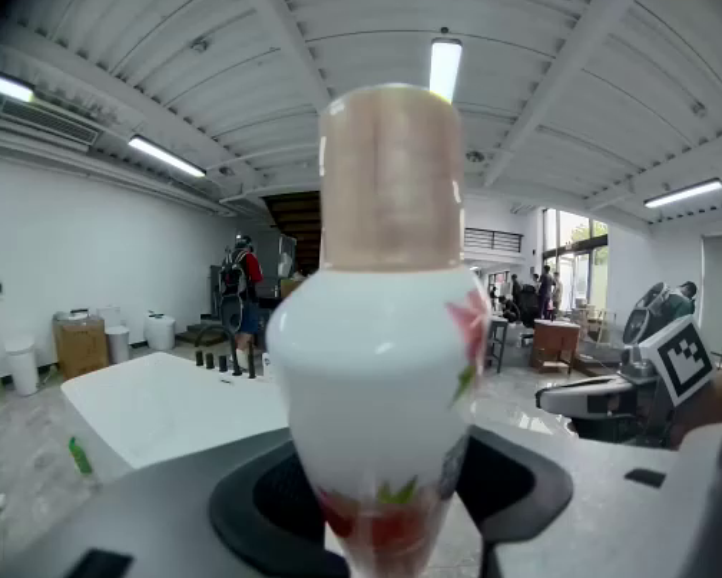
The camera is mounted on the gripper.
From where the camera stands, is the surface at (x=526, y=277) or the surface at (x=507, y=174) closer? The surface at (x=507, y=174).
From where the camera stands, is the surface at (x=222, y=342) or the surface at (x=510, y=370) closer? The surface at (x=510, y=370).
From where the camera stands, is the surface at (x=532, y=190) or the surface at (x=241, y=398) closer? The surface at (x=241, y=398).
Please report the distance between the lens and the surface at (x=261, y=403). ~0.84 meters.
